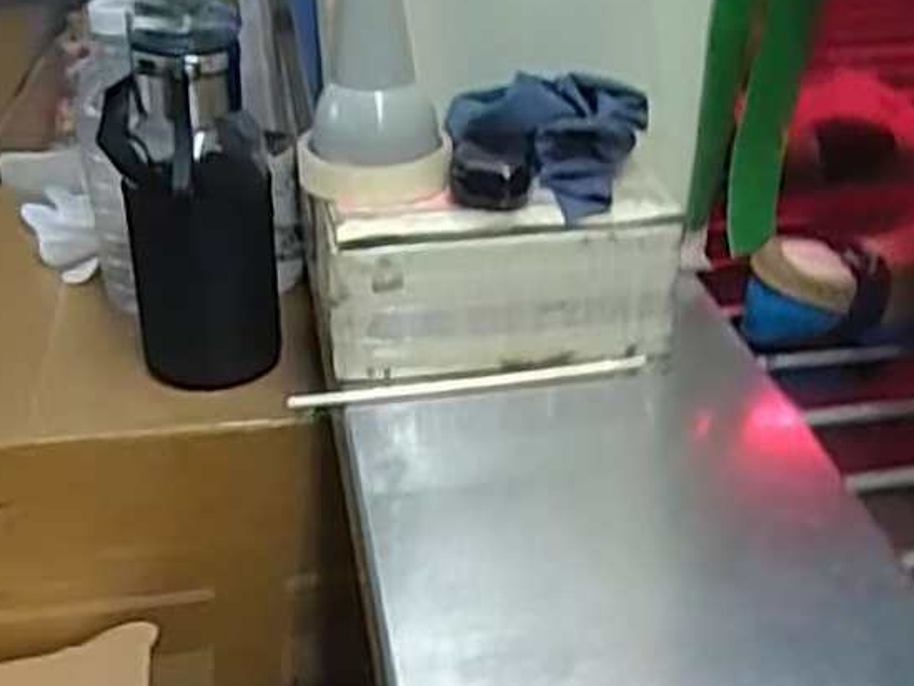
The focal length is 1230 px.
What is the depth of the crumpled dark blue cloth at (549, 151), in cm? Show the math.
Edges: (445, 124), (648, 124)
Real span ≈ 11.2 cm
Span in pixels = 648 - 445 = 203 px
Distance from the camera = focal length · real span / span in pixels = 1230 · 11.2 / 203 = 67.9 cm
